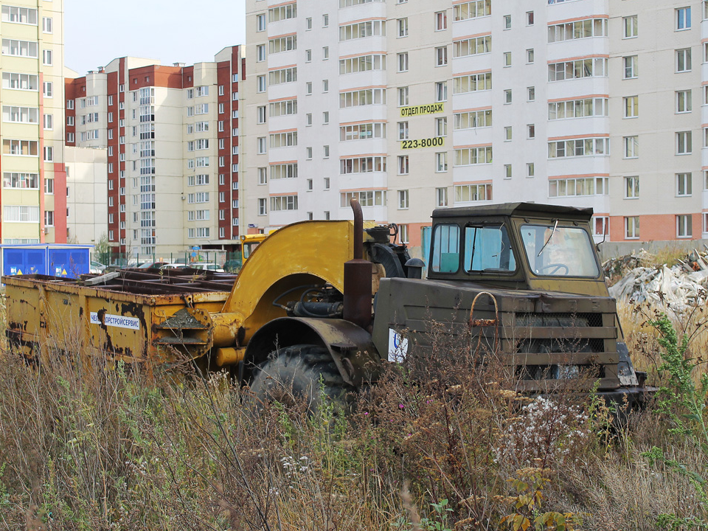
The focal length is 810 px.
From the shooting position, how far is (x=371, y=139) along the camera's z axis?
60.4 metres

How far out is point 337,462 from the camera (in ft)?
18.6

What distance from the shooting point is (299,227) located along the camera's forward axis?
8576mm

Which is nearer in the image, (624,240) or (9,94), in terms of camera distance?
(624,240)

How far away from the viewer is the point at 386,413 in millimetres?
5392

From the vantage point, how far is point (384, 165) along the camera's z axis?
199 ft

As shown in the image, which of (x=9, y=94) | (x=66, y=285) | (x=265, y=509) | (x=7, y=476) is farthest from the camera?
(x=9, y=94)

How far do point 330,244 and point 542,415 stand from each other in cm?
345

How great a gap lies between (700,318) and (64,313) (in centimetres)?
996

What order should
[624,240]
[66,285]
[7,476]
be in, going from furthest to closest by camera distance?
[624,240] > [66,285] > [7,476]

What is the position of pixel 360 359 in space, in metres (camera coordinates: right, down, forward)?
(0.06, 0.84, 7.27)

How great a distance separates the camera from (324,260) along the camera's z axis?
27.4 ft

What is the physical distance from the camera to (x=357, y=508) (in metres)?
4.98

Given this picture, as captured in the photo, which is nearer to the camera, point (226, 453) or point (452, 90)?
point (226, 453)

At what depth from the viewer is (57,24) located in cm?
7633

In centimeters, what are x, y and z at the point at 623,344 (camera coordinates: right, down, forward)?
(255, 74, 775)

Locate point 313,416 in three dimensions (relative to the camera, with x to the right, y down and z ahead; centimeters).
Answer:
(-34, 124, 666)

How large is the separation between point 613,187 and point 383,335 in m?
47.4

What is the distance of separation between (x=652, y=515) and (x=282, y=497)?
7.49 ft

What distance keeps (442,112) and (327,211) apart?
1190 centimetres

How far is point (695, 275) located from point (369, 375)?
15.2m

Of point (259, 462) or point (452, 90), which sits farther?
point (452, 90)

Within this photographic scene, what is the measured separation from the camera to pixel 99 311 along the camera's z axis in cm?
1020
